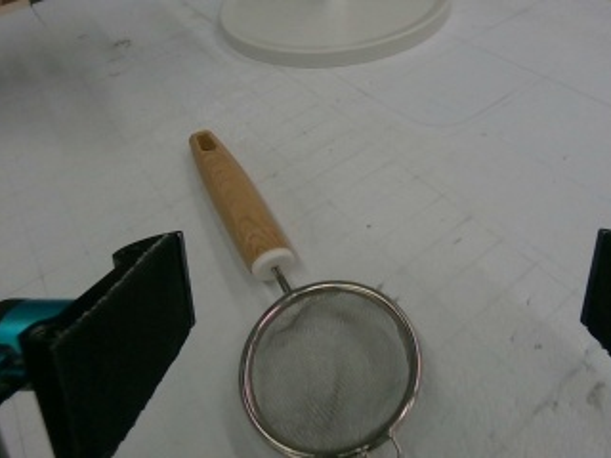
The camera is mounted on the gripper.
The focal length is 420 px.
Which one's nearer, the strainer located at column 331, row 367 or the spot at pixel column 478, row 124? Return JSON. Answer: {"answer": "strainer located at column 331, row 367"}
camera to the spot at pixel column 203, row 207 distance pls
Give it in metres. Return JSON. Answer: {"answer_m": 0.240}
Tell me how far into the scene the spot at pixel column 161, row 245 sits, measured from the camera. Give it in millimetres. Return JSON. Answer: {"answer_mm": 81}
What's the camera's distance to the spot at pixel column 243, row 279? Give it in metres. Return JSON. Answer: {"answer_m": 0.204}
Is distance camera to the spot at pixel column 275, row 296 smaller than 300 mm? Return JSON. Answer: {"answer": true}
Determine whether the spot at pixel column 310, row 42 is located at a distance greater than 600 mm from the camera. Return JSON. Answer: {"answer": false}
